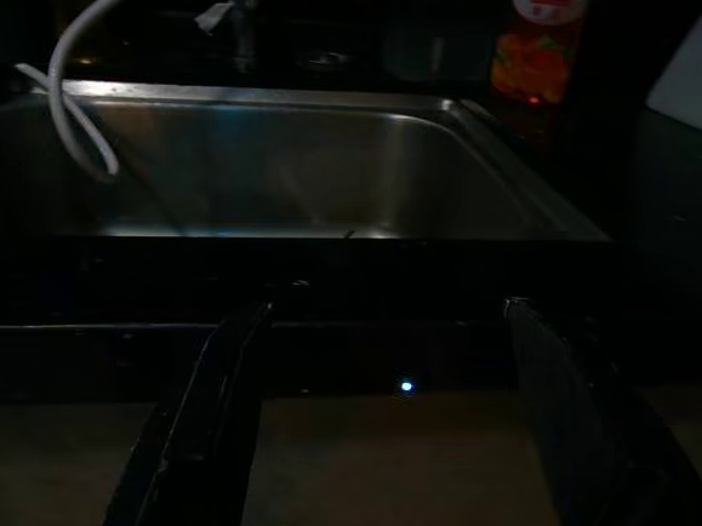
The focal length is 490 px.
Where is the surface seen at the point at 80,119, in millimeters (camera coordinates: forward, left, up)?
(564, 314, 167)

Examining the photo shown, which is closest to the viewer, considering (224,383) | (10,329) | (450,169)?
(224,383)

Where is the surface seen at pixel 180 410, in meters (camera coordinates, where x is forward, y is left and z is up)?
(0.074, 0.025, -0.022)

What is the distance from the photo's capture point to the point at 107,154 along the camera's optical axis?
54.4 centimetres

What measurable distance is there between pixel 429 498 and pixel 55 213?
543 millimetres

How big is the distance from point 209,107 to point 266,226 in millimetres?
177

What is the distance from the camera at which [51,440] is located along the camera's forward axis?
10.78 inches

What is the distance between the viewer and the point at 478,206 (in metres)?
0.490

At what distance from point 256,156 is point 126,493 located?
611 mm

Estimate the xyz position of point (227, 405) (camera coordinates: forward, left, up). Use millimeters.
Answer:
(75, 19, -21)

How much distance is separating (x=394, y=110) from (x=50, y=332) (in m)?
0.514

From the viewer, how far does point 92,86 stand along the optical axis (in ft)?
1.930

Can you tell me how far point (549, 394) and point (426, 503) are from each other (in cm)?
29.1

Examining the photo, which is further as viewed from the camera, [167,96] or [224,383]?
[167,96]

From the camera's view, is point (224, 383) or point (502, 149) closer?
point (224, 383)

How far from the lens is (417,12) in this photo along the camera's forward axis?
1.952 feet

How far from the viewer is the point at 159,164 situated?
630 millimetres

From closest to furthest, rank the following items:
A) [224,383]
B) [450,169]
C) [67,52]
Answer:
1. [224,383]
2. [67,52]
3. [450,169]

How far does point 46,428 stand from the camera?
0.879 ft

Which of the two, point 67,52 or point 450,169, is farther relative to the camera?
point 450,169

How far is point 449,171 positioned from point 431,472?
351 mm

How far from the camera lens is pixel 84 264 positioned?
239 millimetres

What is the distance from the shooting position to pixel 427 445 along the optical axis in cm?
30.9
